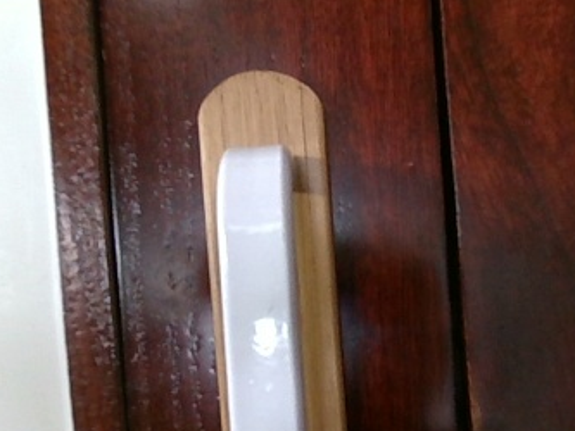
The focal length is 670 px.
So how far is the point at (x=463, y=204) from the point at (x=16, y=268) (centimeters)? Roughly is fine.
around 11 centimeters
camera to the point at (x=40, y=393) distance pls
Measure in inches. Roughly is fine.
around 6 inches
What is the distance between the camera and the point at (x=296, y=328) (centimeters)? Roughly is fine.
around 13 centimeters
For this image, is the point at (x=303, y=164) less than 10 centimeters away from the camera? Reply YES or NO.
NO
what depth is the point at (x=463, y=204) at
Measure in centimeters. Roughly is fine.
around 16 centimeters
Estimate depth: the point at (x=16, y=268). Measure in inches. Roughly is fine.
around 7 inches
